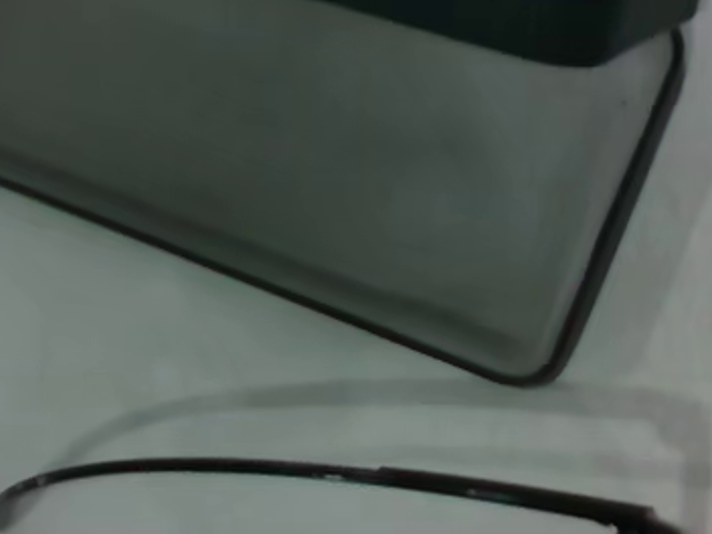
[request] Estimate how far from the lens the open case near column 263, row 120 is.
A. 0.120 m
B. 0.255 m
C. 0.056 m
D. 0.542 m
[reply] B
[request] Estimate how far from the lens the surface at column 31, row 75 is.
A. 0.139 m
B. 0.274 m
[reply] B
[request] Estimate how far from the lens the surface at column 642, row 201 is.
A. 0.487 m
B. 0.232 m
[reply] B
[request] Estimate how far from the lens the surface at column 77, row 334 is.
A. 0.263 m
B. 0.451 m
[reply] A
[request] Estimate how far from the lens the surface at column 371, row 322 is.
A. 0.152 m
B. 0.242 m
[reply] B
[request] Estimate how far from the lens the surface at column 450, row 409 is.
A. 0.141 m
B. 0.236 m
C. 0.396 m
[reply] B
